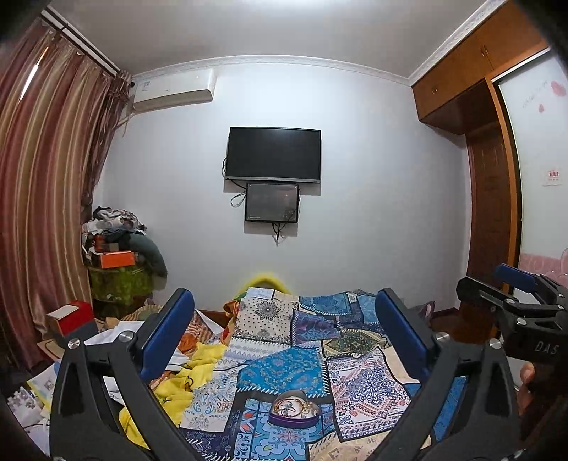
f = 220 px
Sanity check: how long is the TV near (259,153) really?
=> Best guess, 73 cm.
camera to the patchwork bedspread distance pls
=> Around 63 cm.
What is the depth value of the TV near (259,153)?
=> The TV near (259,153) sits about 161 cm away.
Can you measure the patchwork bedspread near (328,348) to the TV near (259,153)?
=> Roughly 142 cm.
